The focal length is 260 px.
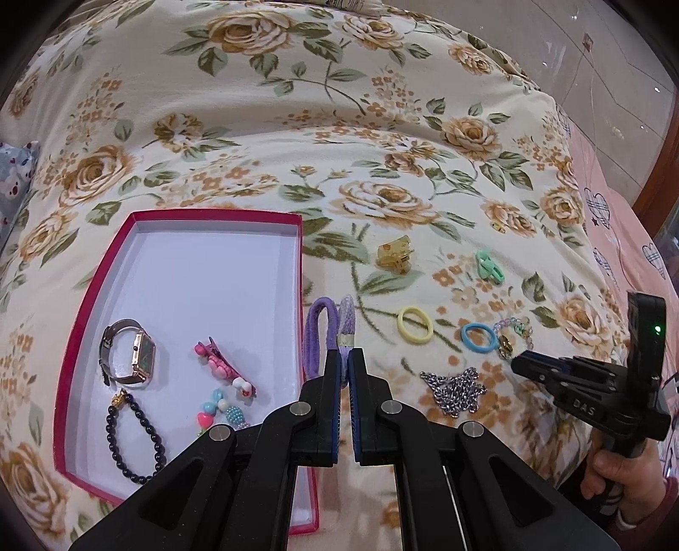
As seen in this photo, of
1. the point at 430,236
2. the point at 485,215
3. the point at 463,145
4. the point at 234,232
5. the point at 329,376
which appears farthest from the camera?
the point at 463,145

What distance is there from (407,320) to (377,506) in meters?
0.170

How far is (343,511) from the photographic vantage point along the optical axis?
131 millimetres

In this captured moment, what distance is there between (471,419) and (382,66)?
641 mm

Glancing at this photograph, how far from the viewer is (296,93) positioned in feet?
1.311

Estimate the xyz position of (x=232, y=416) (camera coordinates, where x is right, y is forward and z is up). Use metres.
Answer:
(-0.080, 0.162, -0.091)

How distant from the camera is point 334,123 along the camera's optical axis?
0.476 m

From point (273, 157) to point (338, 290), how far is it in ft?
0.942

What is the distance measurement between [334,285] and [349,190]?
0.583 ft

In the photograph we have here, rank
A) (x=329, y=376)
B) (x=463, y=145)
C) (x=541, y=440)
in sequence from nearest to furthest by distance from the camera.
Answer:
1. (x=329, y=376)
2. (x=541, y=440)
3. (x=463, y=145)

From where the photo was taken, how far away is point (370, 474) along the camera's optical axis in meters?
0.152

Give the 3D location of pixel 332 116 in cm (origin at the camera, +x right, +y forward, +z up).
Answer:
(-2.4, 45.8, 35.8)

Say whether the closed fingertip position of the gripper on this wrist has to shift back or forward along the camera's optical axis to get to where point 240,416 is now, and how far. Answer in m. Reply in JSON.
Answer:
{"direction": "forward", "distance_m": 0.033}

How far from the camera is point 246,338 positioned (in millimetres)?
206

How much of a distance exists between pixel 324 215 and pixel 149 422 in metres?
0.299

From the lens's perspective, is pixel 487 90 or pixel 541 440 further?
pixel 487 90

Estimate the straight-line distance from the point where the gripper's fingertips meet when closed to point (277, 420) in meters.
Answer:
0.064

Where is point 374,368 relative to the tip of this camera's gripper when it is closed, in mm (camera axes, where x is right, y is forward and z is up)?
(26, 79, -31)

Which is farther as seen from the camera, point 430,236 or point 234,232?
point 430,236

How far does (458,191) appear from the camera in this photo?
1.478ft

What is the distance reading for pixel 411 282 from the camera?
0.925 feet

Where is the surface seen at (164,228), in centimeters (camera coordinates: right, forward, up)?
(-21.1, 25.2, 7.2)

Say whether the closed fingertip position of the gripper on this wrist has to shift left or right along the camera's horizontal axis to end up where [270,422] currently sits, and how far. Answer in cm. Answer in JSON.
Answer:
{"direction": "left", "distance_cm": 2.1}

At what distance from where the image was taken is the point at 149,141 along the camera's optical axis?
0.329 meters

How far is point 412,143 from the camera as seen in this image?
20.28 inches

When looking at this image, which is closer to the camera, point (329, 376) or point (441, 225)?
point (329, 376)

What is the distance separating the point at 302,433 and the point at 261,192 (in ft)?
1.111
